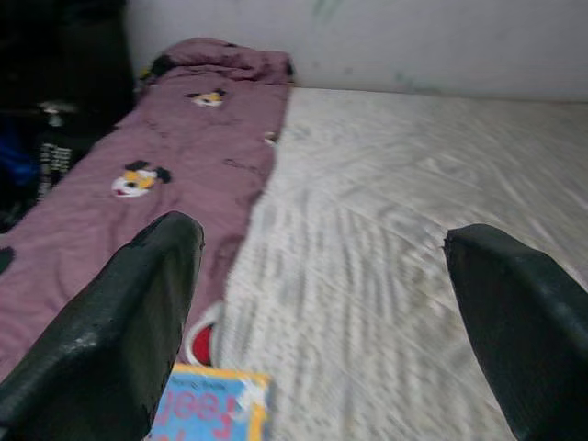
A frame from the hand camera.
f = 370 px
Q: Measure the straight-line distance from the point at column 193, row 266 to the point at column 525, row 337. I need it in m.
A: 0.073
Q: Depth reading at the point at column 167, row 173, in m?
A: 0.805
Q: What's the camera's distance to the point at column 292, row 343, in m?
A: 0.511
Q: Is the separation between the point at column 258, row 277 and the camera under 1 m? Write 1 for yes and 0 for no.
A: 1
Q: In terms of depth, which comes first from the camera: the point at column 193, row 266 or the point at column 385, row 422?
A: point at column 193, row 266
Q: Please compute the straight-line distance between the point at column 385, row 422 and the point at column 258, row 277. I need it in m.
A: 0.274
Q: How far is the point at column 424, row 410 from me, looking through this camera, in m?
A: 0.445
Q: Quick one: depth of the point at column 525, row 337, in m?
A: 0.070
